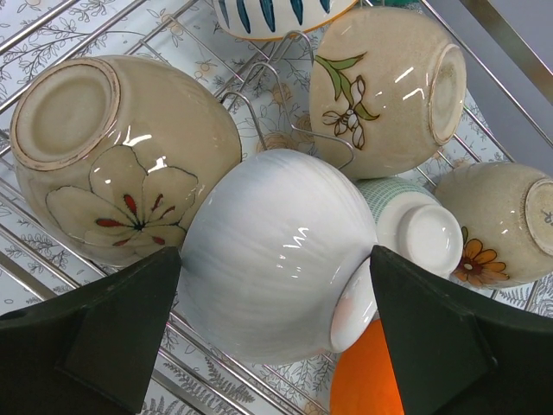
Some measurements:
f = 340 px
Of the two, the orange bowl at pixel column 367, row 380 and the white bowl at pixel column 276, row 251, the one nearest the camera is the white bowl.
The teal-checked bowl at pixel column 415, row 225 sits two hundred seventeen millimetres from the camera.
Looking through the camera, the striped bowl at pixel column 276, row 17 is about two hundred millimetres away.
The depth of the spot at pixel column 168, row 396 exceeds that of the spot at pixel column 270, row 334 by eighty-nine millimetres.
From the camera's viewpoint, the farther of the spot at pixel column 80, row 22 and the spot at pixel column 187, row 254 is the spot at pixel column 80, row 22.
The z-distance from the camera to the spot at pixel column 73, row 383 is seventy-three millimetres.
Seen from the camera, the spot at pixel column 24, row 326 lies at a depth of sixty-two millimetres.
